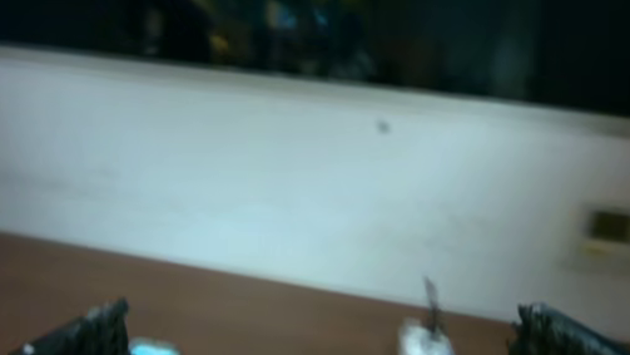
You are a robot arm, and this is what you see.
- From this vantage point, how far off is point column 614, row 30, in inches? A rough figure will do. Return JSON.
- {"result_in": 24}
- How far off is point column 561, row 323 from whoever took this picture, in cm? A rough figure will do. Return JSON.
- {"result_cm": 8}
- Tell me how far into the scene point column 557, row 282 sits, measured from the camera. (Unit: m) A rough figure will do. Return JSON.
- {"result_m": 0.72}
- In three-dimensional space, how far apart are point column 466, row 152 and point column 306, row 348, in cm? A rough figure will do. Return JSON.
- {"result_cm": 42}
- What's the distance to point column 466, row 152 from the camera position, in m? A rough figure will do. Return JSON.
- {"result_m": 0.69}
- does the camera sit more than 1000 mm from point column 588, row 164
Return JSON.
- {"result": false}
